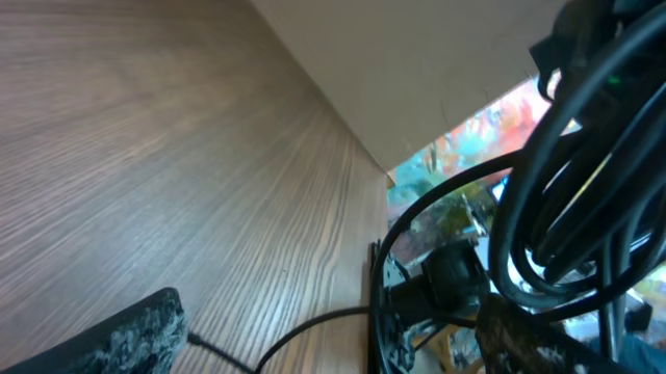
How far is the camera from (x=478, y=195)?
8.198ft

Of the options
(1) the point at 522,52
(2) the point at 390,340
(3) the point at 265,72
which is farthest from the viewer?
(1) the point at 522,52

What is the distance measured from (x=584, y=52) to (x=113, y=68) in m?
0.385

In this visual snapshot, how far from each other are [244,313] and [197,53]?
372 mm

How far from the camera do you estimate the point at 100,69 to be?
1.054 ft

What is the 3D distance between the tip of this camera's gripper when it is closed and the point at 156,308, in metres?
0.044

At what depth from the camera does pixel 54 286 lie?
0.202 m

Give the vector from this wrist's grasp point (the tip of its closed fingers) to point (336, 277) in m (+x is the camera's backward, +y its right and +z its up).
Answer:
(-0.374, 0.005, -0.091)

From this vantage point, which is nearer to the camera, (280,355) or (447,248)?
(280,355)

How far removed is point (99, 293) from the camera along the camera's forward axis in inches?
8.65

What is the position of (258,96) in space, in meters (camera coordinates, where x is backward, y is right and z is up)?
(-0.570, -0.127, 0.156)

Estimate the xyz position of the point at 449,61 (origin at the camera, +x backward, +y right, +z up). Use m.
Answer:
(-0.824, 0.283, 0.310)

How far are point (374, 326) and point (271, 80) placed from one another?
478mm

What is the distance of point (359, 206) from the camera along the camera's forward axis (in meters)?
0.680

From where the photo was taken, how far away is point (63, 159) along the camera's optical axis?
24.7cm

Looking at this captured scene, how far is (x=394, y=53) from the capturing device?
83.0 cm

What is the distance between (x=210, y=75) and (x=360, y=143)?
52.0 cm

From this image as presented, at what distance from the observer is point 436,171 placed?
2.587m

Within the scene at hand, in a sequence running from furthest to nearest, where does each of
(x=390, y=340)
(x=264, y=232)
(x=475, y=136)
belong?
1. (x=475, y=136)
2. (x=390, y=340)
3. (x=264, y=232)

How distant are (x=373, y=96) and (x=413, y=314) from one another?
591 mm

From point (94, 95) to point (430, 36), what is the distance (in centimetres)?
72.8

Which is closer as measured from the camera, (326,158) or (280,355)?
(280,355)

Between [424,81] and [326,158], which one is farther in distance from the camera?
[424,81]

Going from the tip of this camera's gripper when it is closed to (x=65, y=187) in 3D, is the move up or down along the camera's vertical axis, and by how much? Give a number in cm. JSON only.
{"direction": "up", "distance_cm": 3.4}

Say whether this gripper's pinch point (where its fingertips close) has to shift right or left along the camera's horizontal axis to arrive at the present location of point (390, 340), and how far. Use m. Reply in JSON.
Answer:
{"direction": "right", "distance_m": 0.076}

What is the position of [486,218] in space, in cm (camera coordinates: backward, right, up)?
(-237.1, 107.8, -21.6)

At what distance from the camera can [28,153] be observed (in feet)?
0.754
